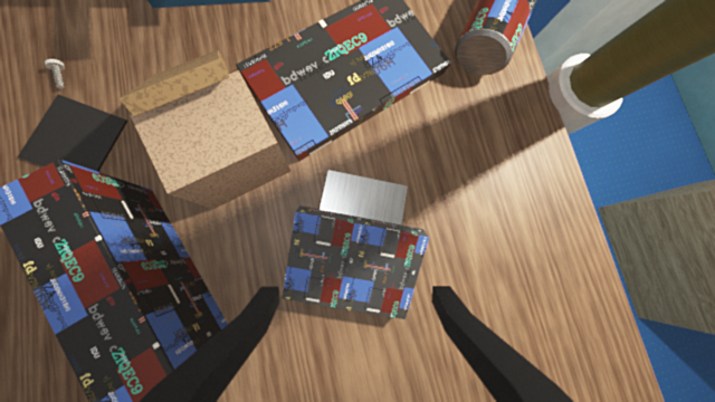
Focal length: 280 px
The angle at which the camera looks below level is 79°.
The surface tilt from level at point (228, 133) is 0°.
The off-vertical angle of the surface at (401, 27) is 90°.
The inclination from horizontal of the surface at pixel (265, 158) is 90°.
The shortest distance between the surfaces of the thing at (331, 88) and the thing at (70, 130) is 0.134 m.
